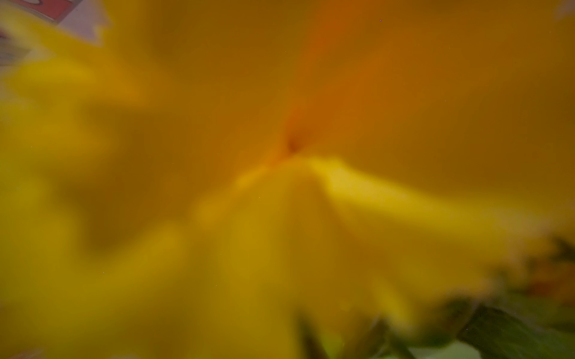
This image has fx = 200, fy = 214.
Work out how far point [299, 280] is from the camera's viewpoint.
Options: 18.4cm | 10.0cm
10.0cm

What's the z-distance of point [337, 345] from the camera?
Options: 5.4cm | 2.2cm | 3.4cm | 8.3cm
8.3cm

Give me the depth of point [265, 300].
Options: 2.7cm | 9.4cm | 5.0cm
9.4cm

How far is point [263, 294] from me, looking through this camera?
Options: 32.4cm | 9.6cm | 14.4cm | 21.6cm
9.6cm

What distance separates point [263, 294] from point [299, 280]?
1.8cm.

